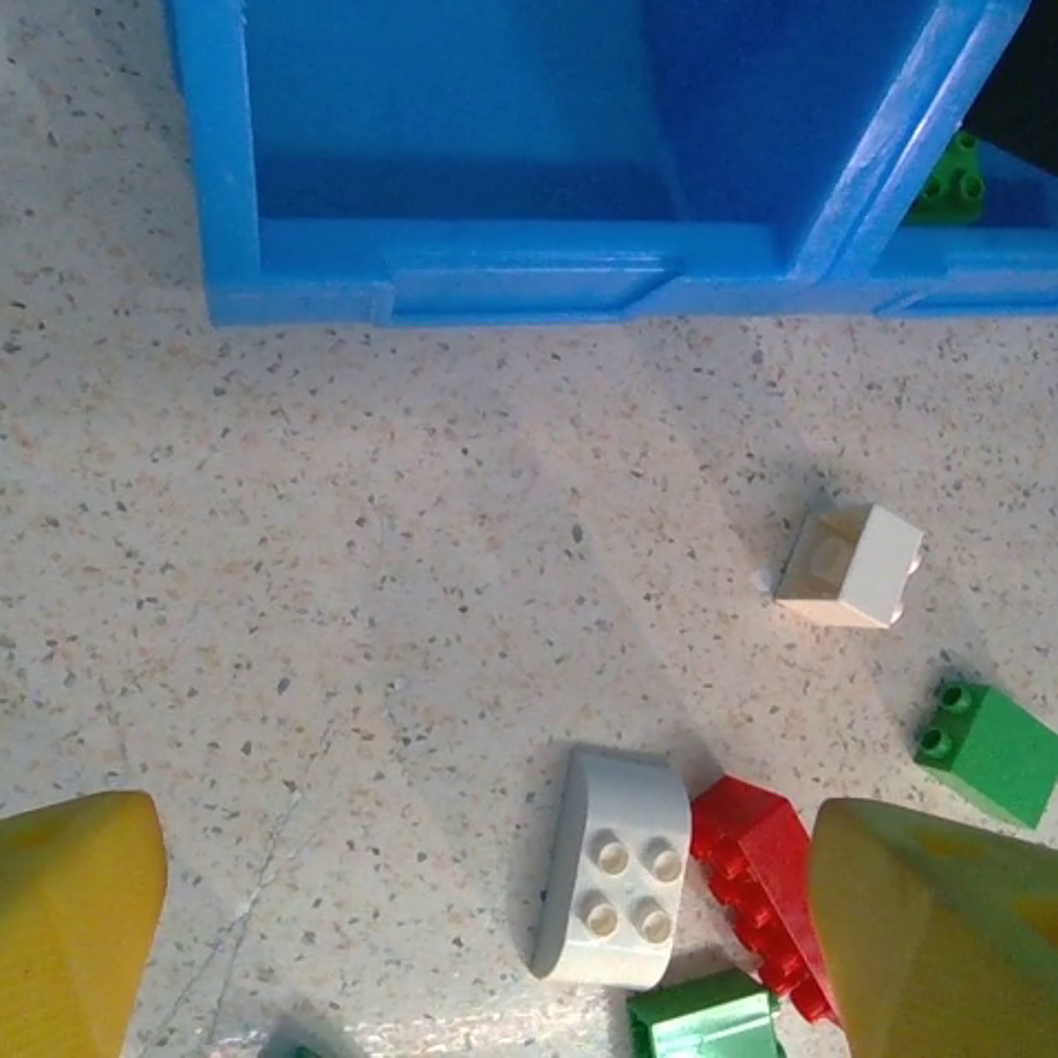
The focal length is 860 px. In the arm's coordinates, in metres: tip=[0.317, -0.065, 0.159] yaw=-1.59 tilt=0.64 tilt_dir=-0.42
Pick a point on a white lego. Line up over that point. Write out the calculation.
White lego: pixel (622, 865)
Spot straight below the gripper: (337, 709)
Gap right in the picture ~ 0.075 m
Gap up in the picture ~ -0.041 m
Picture right, in the arm's axes = (cos(yaw), sin(yaw)) = (cos(-1.59), sin(-1.59)) = (-0.019, -1.000)
Picture up, in the arm's axes = (-sin(yaw), cos(yaw)) = (1.000, -0.019)
Move = gap right * picture right + gap up * picture up = 0.075 * (-0.019, -1.000) + (-0.041) * (1.000, -0.019) = (-0.042, -0.074) m
New position = tip + move = (0.317, -0.065) + (-0.042, -0.074) = (0.275, -0.139) m
Distance to move = sqrt((-0.042)**2 + (-0.074)**2) = 0.085 m
Lined up to begin with (within 0.02 m)? 0.085 >= 0.02, so no
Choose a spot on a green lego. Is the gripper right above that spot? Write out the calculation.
Green lego: pixel (704, 1019)
Spot straight below the gripper: (337, 709)
Gap right in the picture ~ 0.103 m
Gap up in the picture ~ -0.087 m
Picture right, in the arm's axes = (cos(yaw), sin(yaw)) = (cos(-1.59), sin(-1.59)) = (-0.019, -1.000)
Picture up, in the arm's axes = (-sin(yaw), cos(yaw)) = (1.000, -0.019)
Move = gap right * picture right + gap up * picture up = 0.103 * (-0.019, -1.000) + (-0.087) * (1.000, -0.019) = (-0.089, -0.101) m
New position = tip + move = (0.317, -0.065) + (-0.089, -0.101) = (0.228, -0.166) m
Distance to move = sqrt((-0.089)**2 + (-0.101)**2) = 0.135 m
Lined up (within 0.02 m)? 0.135 >= 0.02, so no
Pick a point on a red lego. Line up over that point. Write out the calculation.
Red lego: pixel (759, 865)
Spot straight below the gripper: (337, 709)
Gap right in the picture ~ 0.110 m
Gap up in the picture ~ -0.040 m
Picture right, in the arm's axes = (cos(yaw), sin(yaw)) = (cos(-1.59), sin(-1.59)) = (-0.019, -1.000)
Picture up, in the arm's axes = (-sin(yaw), cos(yaw)) = (1.000, -0.019)
Move = gap right * picture right + gap up * picture up = 0.110 * (-0.019, -1.000) + (-0.040) * (1.000, -0.019) = (-0.042, -0.109) m
New position = tip + move = (0.317, -0.065) + (-0.042, -0.109) = (0.275, -0.174) m
Distance to move = sqrt((-0.042)**2 + (-0.109)**2) = 0.117 m
Lined up to begin with (within 0.02 m)? 0.117 >= 0.02, so no
